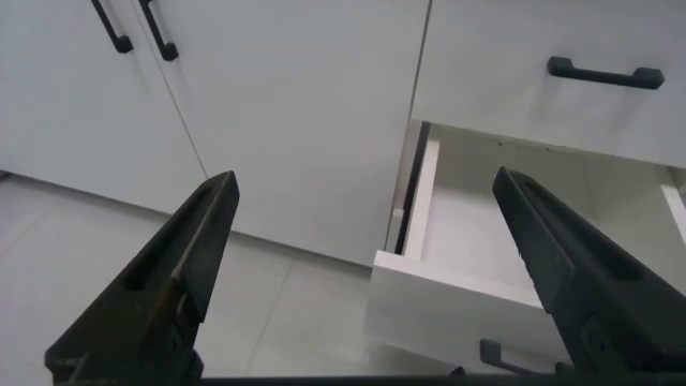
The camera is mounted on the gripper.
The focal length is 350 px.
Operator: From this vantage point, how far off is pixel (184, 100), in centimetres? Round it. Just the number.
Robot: 57
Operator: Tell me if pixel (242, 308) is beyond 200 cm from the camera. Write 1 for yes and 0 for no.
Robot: 0
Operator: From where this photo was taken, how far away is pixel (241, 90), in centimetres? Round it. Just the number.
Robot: 52
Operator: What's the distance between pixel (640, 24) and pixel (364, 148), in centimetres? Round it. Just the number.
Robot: 34
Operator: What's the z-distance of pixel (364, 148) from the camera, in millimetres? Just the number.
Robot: 544
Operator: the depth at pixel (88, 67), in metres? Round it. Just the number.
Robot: 0.57
